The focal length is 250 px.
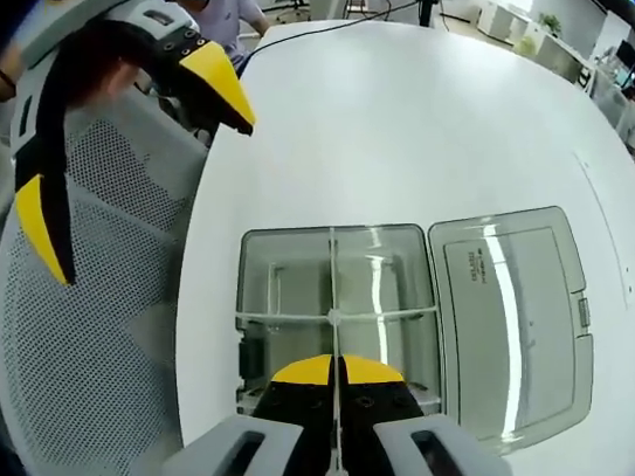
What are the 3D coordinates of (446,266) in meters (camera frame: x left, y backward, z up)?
(-0.084, -0.145, -0.018)

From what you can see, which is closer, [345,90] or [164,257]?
[164,257]

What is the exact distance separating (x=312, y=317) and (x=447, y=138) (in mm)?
243

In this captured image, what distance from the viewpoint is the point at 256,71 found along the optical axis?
0.336 metres

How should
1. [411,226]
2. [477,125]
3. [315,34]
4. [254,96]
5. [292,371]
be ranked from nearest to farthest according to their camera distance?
[292,371] < [411,226] < [477,125] < [254,96] < [315,34]

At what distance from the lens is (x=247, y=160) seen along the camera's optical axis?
0.245m

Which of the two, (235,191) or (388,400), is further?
(235,191)

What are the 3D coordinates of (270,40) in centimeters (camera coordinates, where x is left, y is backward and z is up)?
(10.7, -40.4, 43.3)

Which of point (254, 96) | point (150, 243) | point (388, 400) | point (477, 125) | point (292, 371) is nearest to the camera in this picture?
point (388, 400)

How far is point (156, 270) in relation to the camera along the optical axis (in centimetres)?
20.3

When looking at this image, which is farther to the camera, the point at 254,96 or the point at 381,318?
the point at 254,96

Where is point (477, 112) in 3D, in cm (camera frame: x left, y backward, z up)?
(-22.6, -26.5, 18.2)

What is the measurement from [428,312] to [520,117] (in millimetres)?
388

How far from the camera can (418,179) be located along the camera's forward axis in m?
0.220

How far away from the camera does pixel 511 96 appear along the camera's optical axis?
11.55 inches

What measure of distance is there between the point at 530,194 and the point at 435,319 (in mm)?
220

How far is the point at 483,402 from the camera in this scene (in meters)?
0.101

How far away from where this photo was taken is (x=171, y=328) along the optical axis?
0.196 m

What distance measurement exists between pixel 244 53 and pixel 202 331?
1.149m

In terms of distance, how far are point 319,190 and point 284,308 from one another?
0.356 ft

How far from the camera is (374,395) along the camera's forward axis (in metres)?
0.069

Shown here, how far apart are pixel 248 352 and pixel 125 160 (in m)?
0.207

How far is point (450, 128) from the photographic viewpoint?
9.83 inches
